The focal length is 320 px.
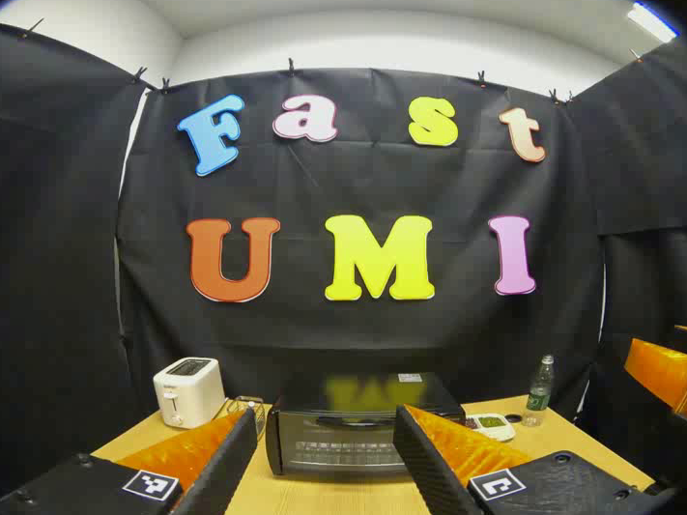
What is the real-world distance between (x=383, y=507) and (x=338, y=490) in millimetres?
89

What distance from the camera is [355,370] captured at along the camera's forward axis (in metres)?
0.835

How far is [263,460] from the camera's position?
46.4cm

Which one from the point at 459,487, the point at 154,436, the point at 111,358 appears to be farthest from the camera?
the point at 111,358

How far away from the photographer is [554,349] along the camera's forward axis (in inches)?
31.96

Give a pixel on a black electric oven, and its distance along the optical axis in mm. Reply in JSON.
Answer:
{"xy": [354, 432], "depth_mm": 405}

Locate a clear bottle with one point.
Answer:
(537, 390)

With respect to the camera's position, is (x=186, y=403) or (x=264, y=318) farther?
(x=264, y=318)

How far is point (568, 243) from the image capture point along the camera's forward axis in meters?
0.839

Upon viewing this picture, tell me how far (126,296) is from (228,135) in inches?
27.97

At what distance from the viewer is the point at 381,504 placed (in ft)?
1.108

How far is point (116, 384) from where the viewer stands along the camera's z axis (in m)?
0.743

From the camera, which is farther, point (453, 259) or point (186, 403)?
point (453, 259)

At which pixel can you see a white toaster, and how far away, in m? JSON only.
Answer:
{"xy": [188, 390], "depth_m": 0.540}

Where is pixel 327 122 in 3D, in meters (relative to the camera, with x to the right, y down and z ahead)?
(-0.051, -0.525, 0.962)

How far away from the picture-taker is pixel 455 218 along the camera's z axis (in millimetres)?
921

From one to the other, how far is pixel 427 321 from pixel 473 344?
7.16 inches

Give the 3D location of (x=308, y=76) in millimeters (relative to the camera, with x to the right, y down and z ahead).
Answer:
(-123, -790, 992)

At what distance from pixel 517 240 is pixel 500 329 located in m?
0.325

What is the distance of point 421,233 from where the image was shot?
91.0 centimetres
